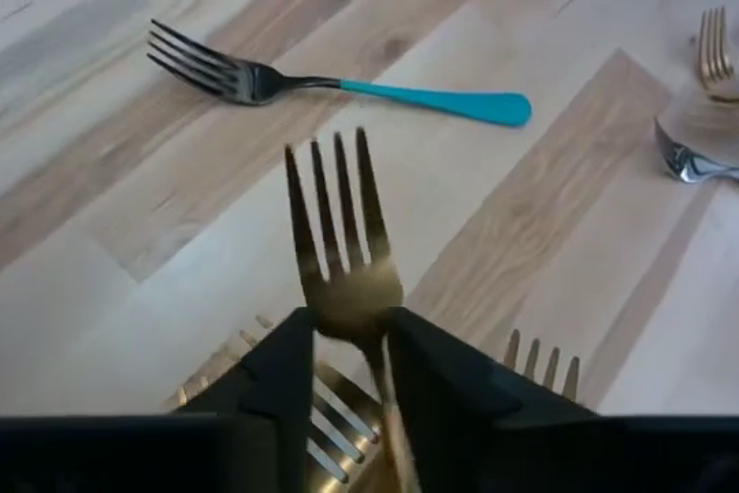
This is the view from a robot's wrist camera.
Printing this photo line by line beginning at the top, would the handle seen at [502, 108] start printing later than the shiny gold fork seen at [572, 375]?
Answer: no
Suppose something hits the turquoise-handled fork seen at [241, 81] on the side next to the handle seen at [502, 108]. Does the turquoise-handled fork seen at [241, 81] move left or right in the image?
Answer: left
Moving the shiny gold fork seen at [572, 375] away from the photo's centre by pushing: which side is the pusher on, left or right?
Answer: left
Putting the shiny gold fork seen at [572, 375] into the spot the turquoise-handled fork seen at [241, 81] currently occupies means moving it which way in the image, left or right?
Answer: left
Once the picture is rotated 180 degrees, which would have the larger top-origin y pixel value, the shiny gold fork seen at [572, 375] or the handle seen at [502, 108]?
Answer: the handle
